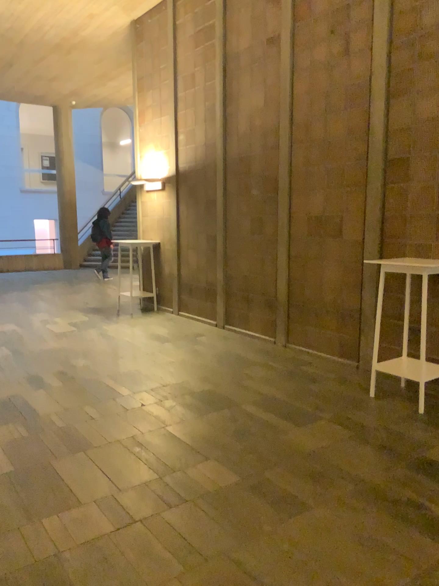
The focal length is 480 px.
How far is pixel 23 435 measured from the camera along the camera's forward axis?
11.3ft

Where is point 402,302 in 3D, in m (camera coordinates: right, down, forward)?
(1.65, 0.14, 4.35)

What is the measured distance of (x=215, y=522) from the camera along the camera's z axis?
2453 mm

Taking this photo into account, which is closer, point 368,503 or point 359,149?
point 368,503

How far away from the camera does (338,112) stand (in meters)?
4.90

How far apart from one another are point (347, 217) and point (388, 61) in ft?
4.74

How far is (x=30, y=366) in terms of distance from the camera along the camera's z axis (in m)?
4.92

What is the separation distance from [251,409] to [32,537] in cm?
196

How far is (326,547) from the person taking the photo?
2.27 meters

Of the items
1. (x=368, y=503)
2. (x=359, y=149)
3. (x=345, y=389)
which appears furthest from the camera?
(x=359, y=149)

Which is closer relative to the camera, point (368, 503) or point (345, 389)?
point (368, 503)

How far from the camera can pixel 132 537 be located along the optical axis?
232 cm

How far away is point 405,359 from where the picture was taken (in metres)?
4.18

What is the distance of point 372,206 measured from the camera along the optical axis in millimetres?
4617

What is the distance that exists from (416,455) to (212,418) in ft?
4.74

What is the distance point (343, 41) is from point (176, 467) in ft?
13.9

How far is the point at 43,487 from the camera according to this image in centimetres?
275

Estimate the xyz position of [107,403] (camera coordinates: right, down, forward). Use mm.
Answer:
(-920, 963, 4016)

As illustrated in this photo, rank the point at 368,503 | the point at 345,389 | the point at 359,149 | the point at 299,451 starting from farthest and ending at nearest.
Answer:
1. the point at 359,149
2. the point at 345,389
3. the point at 299,451
4. the point at 368,503

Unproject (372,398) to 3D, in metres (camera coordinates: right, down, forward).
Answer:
(1.30, 0.94, 4.09)

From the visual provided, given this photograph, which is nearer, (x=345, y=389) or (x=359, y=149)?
(x=345, y=389)

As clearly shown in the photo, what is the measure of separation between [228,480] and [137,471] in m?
0.56

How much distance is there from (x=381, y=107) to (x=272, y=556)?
12.7ft
